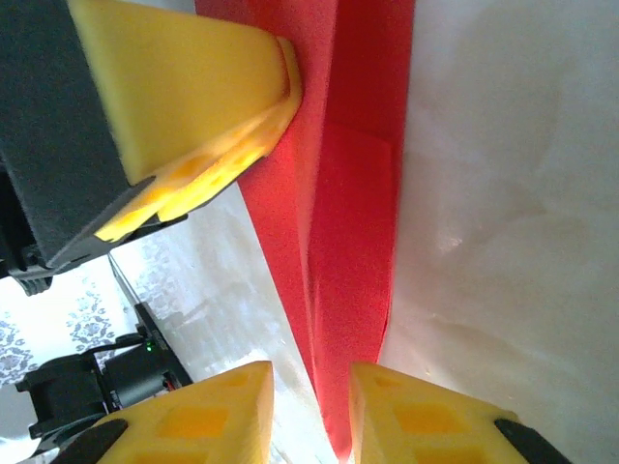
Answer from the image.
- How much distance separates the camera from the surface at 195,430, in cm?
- 6.9 cm
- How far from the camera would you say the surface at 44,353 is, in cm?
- 67.9 cm
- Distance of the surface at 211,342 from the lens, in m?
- 0.275 m
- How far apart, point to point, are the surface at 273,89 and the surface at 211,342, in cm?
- 23.1 cm
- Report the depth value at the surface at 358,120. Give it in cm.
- 8.6 cm
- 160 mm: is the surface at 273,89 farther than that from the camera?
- No
